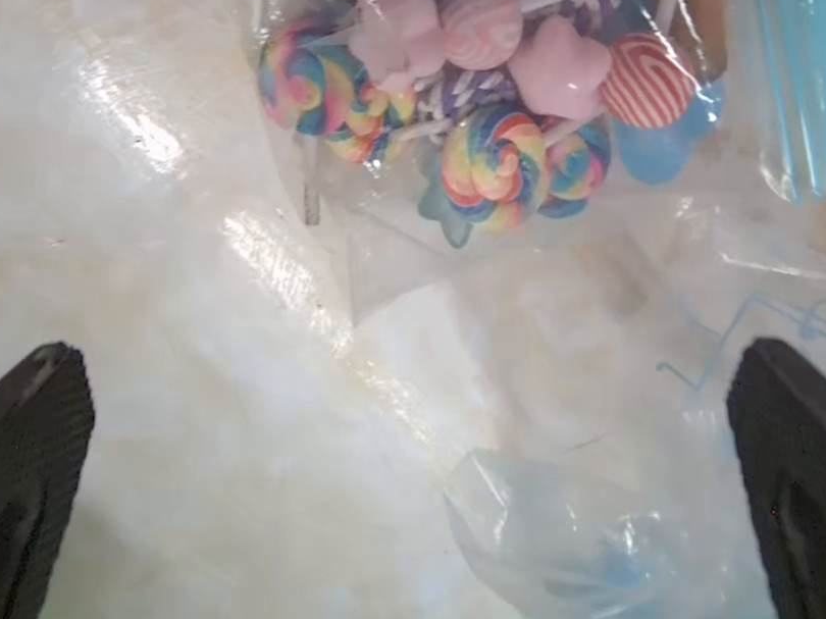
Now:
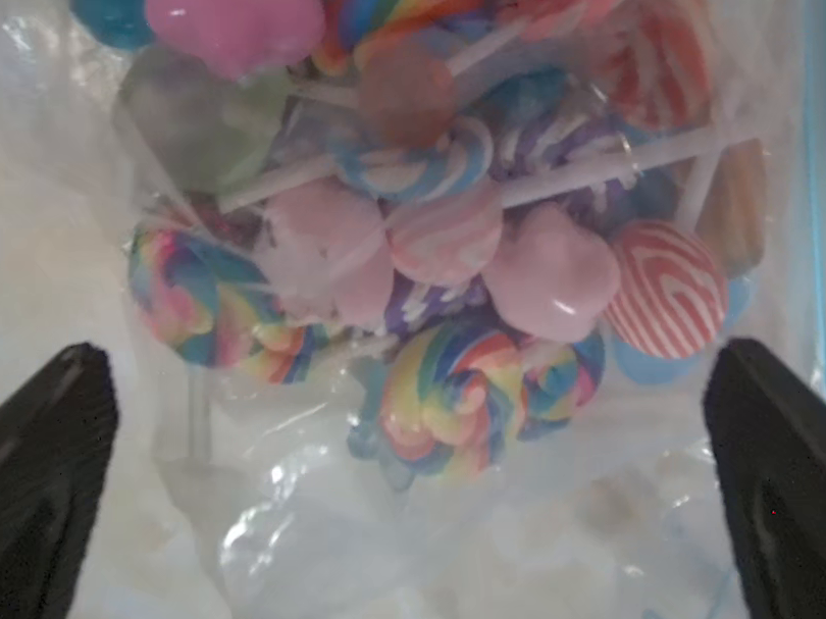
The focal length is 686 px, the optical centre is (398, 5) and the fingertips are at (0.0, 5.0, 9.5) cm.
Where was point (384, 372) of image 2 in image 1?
[442, 143]
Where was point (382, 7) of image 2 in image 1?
out of view
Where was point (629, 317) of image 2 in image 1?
[620, 90]
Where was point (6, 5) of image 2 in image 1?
out of view
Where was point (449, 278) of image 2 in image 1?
[486, 56]
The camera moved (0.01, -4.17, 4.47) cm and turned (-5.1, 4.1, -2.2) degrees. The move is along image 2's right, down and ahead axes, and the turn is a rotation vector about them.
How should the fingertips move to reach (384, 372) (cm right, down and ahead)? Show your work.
Match in image 1: (442, 143)
Lens distortion: small
Without the rotation = (442, 143) rotated by (5.1, -4.1, 2.2) degrees = (388, 81)
Disparity in y = 81 - 372 = -291 px
Pixels from centre = 81 - 5 = 76 px
Depth = (focal length · move down - pixels from centre · move ahead) / disparity = (686 · (-4.17) - 76 · 4.47) / (-291) = (-2860.62 - 339.72) / (-291) = -3200.34 / (-291) = 11.0 cm
Right of the camera ≈ -0.2 cm
Down from the camera ≈ 5.5 cm
Offset = (right, down, depth) - fingertips = (-0.2, 5.5, 11.0) - (0.0, 5.0, 9.5) = (-0.2, 0.5, 1.5) cm
Would the fingertips close on that exact spot? maybe
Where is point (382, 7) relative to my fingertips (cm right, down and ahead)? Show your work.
Match in image 1: out of view, so can't triangulate
Estimated depth ≈ 8.9 cm
Right of the camera = (x - centre x) · depth / focal length = (382 - 398) · 8.9 / 686 = -0.2 cm
Down from the camera = (y - centre y) · depth / focal length = (7 - 5) · 8.9 / 686 = 0.0 cm
Offset = (right, down, depth) - fingertips = (-0.2, 0.0, 8.9) - (0.0, 5.0, 9.5) = (-0.2, -5.0, -0.6) cm
Would the fingertips close on that exact spot? no
